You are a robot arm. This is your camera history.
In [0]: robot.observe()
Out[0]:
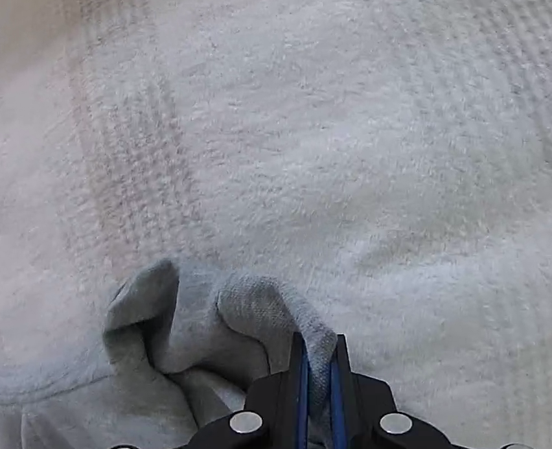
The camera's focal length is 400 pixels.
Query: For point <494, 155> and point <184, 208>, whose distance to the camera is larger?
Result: point <184, 208>
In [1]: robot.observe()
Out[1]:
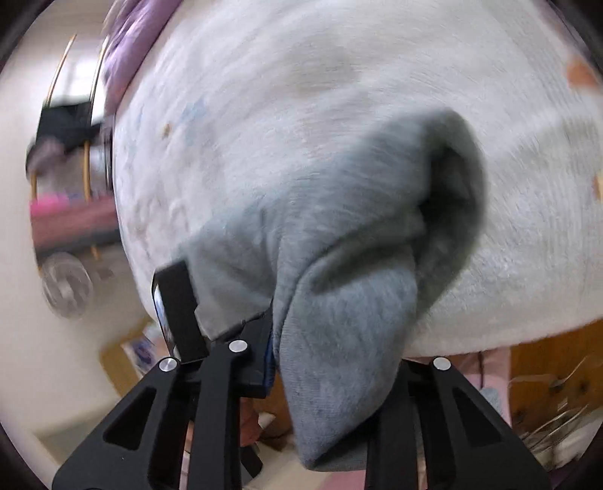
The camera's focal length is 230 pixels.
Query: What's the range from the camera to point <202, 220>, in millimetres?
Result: 332
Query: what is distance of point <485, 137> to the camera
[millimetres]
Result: 141
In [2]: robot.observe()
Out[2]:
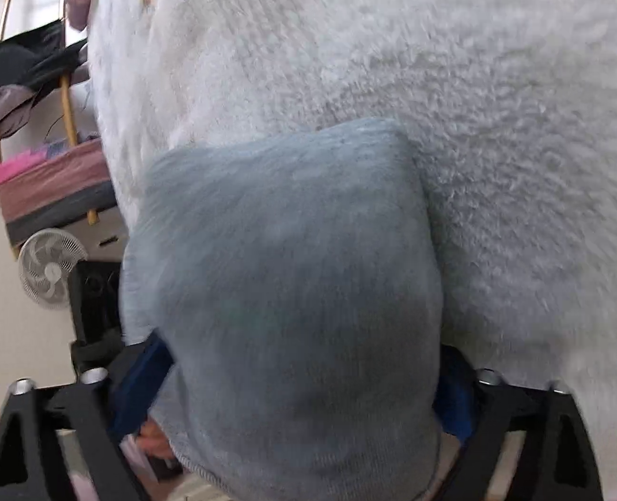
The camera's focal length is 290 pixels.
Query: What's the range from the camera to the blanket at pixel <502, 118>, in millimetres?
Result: 61
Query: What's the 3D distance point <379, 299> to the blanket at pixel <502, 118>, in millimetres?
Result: 60
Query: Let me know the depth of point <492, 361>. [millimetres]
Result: 93
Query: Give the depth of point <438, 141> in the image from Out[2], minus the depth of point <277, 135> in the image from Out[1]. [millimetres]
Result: -159
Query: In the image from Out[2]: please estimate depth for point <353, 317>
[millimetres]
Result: 72
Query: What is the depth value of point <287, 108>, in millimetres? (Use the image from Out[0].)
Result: 206
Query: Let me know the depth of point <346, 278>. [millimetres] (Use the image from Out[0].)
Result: 195
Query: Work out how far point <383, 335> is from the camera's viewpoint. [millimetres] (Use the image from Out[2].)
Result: 73
